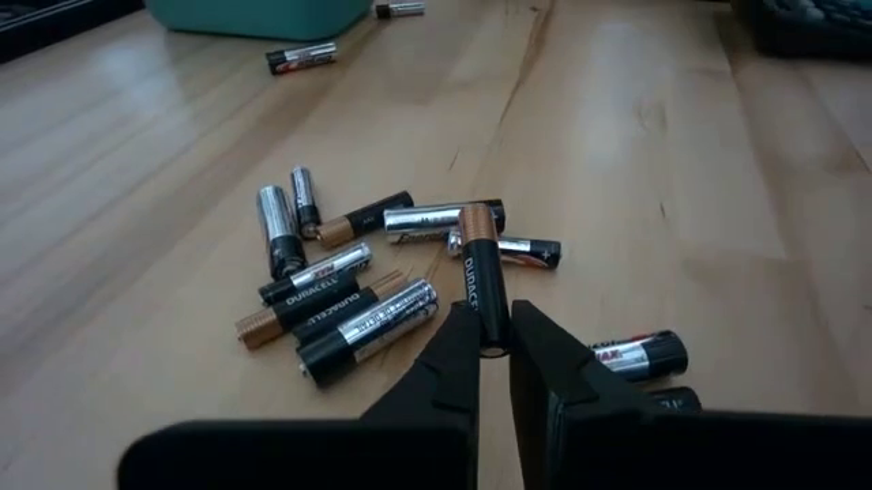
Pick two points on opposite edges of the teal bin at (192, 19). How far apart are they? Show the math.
Real span ≈ 17.1 cm
Edges: (157, 20), (357, 20)
Span in pixels = 357 - 157 = 200 px
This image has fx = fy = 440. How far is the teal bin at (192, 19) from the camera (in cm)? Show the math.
Depth = focal length · real span / span in pixels = 440 · 17.1 / 200 = 37.6 cm
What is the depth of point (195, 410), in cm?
13.3
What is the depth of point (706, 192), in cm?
20.5
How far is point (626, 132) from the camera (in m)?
0.24
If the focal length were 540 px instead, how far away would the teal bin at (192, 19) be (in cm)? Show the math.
Depth = focal length · real span / span in pixels = 540 · 17.1 / 200 = 46.2 cm
